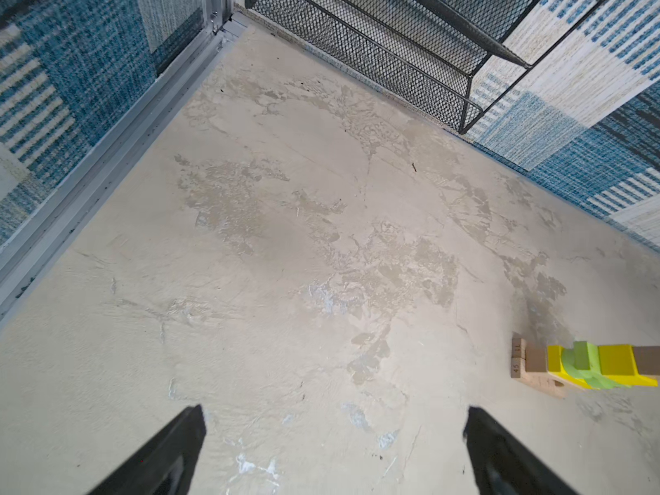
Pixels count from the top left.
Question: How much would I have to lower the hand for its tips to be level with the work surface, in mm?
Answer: 210

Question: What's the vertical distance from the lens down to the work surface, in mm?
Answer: 311

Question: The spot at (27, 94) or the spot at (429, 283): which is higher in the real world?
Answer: spot at (27, 94)

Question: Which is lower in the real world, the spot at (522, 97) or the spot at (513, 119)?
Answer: spot at (513, 119)

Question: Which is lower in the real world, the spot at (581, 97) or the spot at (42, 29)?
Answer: spot at (42, 29)

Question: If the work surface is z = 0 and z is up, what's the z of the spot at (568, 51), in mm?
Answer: 164

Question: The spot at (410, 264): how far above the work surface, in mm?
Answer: 0

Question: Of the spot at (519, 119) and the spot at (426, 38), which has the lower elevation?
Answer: spot at (519, 119)

